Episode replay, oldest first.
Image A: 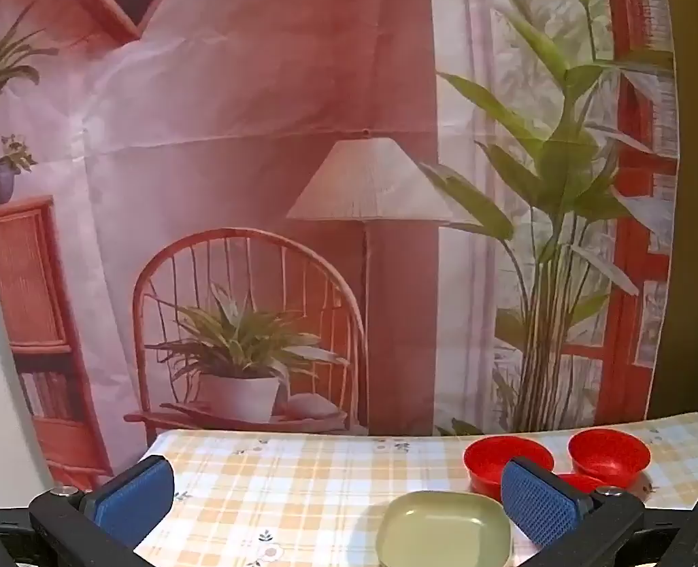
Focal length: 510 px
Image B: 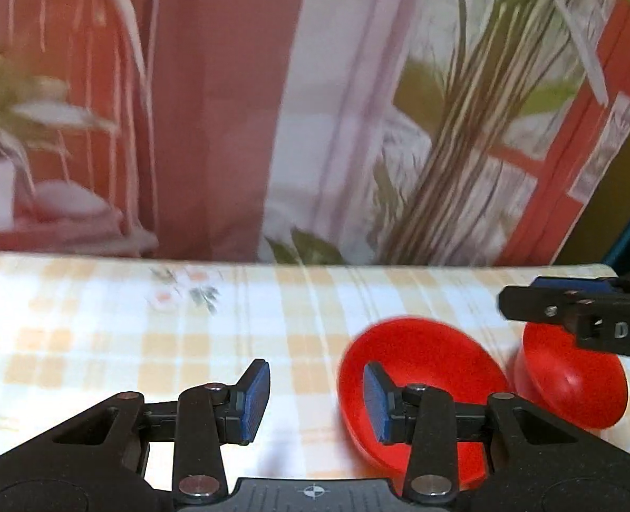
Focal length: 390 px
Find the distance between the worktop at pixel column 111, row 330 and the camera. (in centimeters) 24.9 cm
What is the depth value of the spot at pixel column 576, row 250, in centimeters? 50.3 cm
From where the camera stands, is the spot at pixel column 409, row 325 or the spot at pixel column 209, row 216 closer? The spot at pixel column 409, row 325
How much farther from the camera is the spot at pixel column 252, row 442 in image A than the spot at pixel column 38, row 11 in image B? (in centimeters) 53.7 cm
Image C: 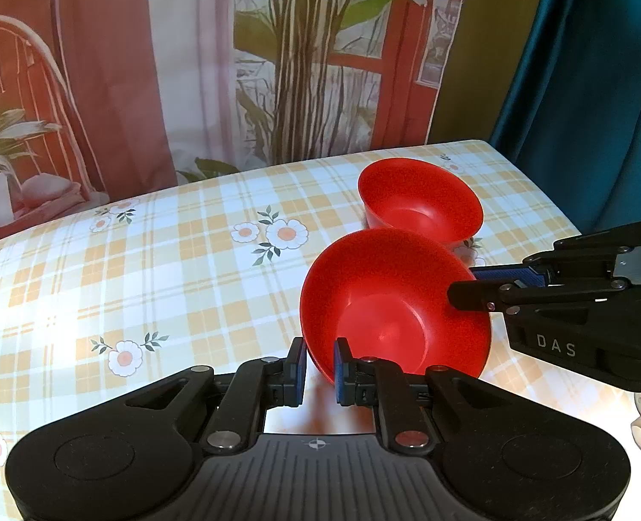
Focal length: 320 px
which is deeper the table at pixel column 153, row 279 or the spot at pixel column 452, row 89 The spot at pixel column 452, row 89
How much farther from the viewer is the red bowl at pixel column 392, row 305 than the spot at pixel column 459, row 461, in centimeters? 16.1 cm
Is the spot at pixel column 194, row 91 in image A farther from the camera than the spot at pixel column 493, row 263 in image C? Yes
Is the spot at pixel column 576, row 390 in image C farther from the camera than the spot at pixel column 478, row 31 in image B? No
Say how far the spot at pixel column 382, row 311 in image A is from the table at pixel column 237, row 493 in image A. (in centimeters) 33.7 cm
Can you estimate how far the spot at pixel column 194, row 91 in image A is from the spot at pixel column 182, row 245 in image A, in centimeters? 23.6 cm
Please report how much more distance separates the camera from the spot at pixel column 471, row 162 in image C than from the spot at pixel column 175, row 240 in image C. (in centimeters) 13.8 cm
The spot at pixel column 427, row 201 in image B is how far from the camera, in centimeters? 38.4 cm
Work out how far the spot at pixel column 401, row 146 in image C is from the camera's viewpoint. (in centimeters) 45.4 cm
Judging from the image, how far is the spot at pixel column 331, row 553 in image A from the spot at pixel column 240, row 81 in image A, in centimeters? 61.8 cm
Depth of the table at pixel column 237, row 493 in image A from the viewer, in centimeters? 61.5 cm
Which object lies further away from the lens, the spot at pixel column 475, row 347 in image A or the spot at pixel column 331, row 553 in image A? The spot at pixel column 475, row 347 in image A
